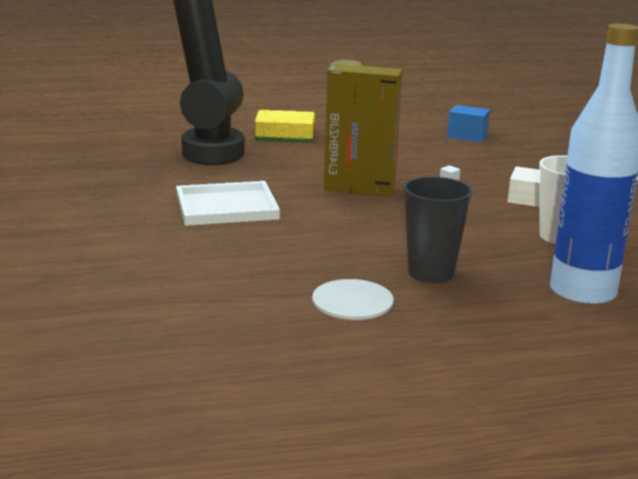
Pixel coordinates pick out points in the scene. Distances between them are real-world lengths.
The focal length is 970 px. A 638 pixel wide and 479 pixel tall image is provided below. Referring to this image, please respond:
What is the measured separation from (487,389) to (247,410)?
0.750 feet

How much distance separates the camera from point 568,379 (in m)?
0.933

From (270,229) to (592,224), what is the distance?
41.3 centimetres

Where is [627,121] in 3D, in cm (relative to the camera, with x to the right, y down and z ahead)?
(32.2, -12.3, 100.8)

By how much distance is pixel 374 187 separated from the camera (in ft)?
4.472

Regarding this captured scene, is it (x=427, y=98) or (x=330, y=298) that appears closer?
(x=330, y=298)

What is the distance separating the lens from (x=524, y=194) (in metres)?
1.345

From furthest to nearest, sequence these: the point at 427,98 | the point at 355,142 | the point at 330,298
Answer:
the point at 427,98
the point at 355,142
the point at 330,298

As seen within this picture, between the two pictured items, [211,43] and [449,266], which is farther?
[211,43]

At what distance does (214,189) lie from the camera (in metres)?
1.352

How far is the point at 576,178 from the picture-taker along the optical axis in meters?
1.040

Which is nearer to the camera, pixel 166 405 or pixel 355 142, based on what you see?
pixel 166 405

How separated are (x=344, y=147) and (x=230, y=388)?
53.3 cm

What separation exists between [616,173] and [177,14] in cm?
69.9

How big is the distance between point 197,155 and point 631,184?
26.52 inches

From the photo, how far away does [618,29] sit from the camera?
98.3 centimetres

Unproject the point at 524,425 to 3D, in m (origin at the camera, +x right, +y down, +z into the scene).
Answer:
(0.184, 0.166, 0.861)

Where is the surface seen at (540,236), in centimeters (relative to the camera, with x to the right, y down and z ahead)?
(28.7, -0.5, 124.8)

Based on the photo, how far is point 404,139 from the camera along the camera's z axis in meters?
1.608

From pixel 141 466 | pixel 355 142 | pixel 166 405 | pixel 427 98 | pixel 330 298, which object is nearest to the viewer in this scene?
pixel 141 466

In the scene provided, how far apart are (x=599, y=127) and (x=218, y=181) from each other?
0.591 metres

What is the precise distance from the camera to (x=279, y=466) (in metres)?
0.798

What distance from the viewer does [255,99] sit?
5.923ft
